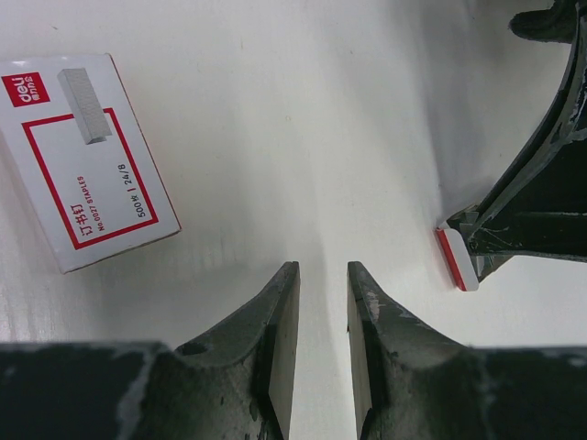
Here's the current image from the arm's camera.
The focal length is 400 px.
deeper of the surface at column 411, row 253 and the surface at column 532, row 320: the surface at column 532, row 320
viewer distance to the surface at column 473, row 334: 224mm
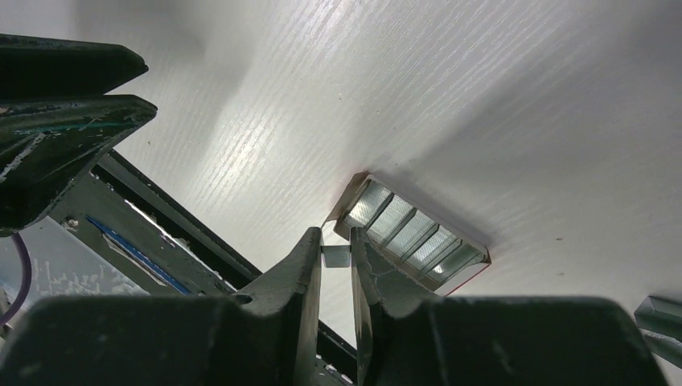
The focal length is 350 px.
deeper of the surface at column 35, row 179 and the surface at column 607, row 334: the surface at column 35, row 179
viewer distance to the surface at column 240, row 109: 175mm
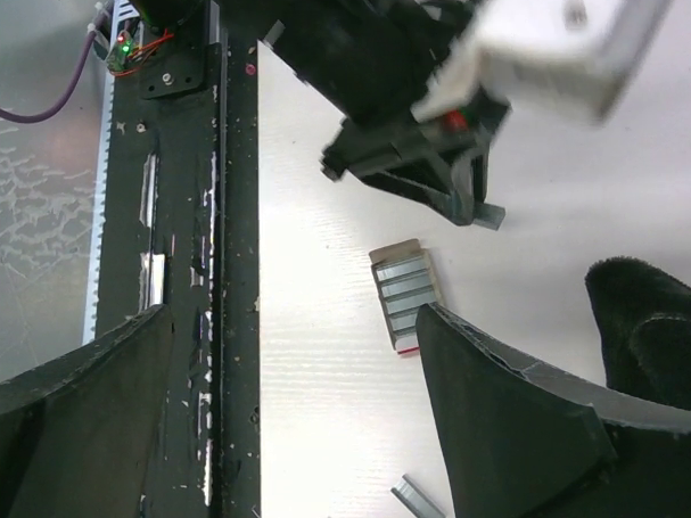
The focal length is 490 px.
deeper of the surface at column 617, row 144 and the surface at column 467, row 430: the surface at column 617, row 144
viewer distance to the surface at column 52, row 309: 429mm
